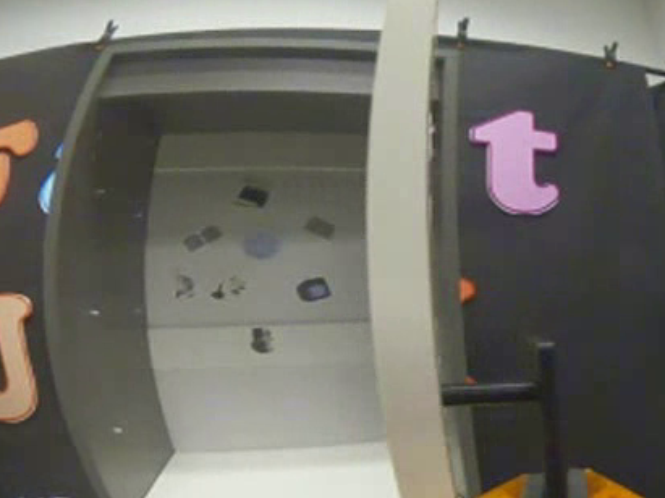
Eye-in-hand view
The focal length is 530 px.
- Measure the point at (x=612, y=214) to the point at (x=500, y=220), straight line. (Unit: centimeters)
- 29.3 cm
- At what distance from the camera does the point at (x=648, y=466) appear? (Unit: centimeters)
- 97.9 cm
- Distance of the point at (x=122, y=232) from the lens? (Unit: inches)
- 29.2 in
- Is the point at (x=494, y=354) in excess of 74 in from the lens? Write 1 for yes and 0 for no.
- 0
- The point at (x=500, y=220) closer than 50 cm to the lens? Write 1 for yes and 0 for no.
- 0
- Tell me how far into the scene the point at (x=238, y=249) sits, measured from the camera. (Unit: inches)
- 34.3 in
